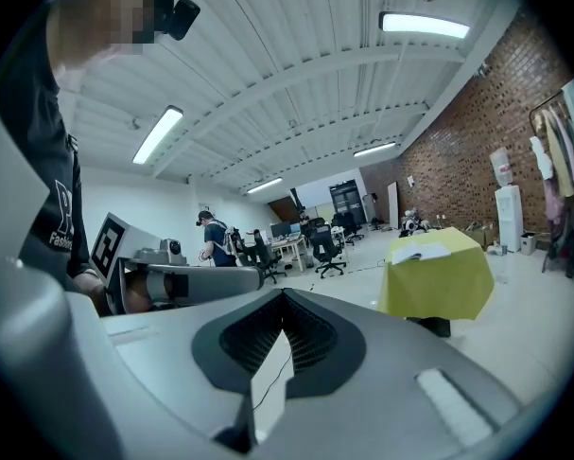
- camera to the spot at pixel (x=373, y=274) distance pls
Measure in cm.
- Estimated at 218.8 centimeters.
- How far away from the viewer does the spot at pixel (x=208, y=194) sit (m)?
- About 3.406 meters.
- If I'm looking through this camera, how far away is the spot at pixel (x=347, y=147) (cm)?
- It's roughly 362.2 centimeters from the lens.
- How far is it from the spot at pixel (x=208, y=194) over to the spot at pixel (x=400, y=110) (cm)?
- Estimated: 496.8 centimeters.
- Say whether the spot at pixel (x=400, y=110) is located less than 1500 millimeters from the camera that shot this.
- No
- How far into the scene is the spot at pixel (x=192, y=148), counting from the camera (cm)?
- About 214.0 centimeters.
